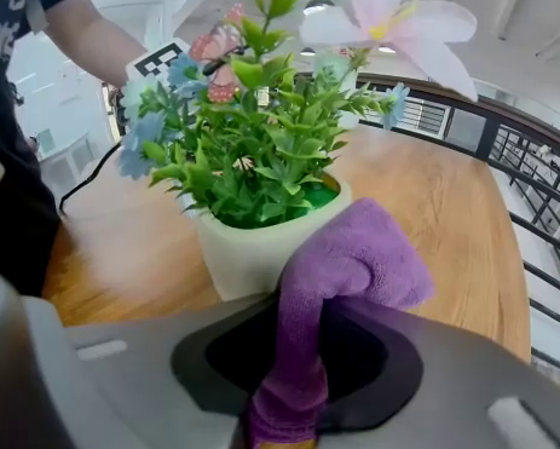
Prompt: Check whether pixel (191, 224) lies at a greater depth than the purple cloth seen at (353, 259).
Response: Yep.

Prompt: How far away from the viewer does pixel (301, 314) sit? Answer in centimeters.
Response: 8.9 cm.

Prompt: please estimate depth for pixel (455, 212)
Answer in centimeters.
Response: 21.1 cm.

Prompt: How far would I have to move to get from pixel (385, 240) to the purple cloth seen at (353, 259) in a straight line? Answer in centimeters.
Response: 2.2 cm.

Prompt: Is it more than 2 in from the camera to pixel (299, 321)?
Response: Yep.

